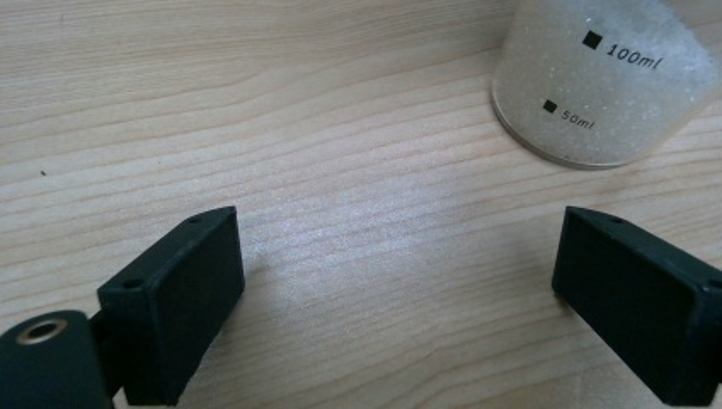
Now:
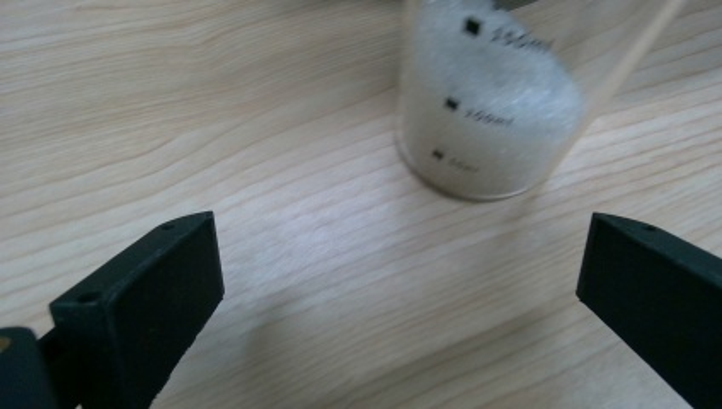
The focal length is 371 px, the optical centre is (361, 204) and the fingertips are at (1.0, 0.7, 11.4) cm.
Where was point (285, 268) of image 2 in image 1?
[369, 208]
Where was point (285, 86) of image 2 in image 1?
[375, 37]
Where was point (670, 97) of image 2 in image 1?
out of view
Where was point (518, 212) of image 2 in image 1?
[618, 184]
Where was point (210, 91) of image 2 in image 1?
[299, 33]
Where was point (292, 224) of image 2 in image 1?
[377, 167]
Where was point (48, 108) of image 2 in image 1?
[137, 33]
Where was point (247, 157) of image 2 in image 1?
[334, 99]
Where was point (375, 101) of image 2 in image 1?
[469, 61]
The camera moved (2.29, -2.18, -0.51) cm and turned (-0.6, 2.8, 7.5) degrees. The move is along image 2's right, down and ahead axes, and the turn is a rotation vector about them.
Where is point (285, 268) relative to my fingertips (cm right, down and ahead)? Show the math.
Match in image 1: (369, 208)
Lens distortion: small
With the camera's turn undone = (369, 208) rotated by (0.6, -2.8, -7.5) degrees = (351, 204)
Shift in x = 351 - 285 = 66 px
Pixels from centre = 351 - 361 = -10 px
Depth = (focal length · move right - pixels from centre · move ahead) / shift = (371 · 2.29 - (-10) · (-0.51)) / 66 = (849.59 - 5.1) / 66 = 844.49 / 66 = 12.8 cm
Right of the camera = (x - centre x) · depth / focal length = (285 - 361) · 12.8 / 371 = -2.6 cm
Down from the camera = (y - centre y) · depth / focal length = (268 - 204) · 12.8 / 371 = 2.2 cm
Offset = (right, down, depth) - fingertips = (-2.6, 2.2, 12.8) - (1.0, 0.7, 11.4) = (-3.6, 1.5, 1.4) cm
Would the fingertips close on that exact spot? no
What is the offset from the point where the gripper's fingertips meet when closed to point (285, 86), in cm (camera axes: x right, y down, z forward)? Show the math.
Match in image 1: (375, 37)
Lens distortion: small
With the camera's turn undone = (375, 37) rotated by (0.6, -2.8, -7.5) degrees = (335, 33)
Shift in y = 33 - 86 = -53 px
Pixels from centre = 33 - 204 = -171 px
Depth = (focal length · move down - pixels from centre · move ahead) / shift = (371 · (-2.18) - (-171) · (-0.51)) / (-53) = (-808.78 - 87.21) / (-53) = -895.99 / (-53) = 16.9 cm
Right of the camera = (x - centre x) · depth / focal length = (285 - 361) · 16.9 / 371 = -3.5 cm
Down from the camera = (y - centre y) · depth / focal length = (86 - 204) · 16.9 / 371 = -5.4 cm
Offset = (right, down, depth) - fingertips = (-3.5, -5.4, 16.9) - (1.0, 0.7, 11.4) = (-4.5, -6.1, 5.5) cm
Would the fingertips close on that exact spot? no
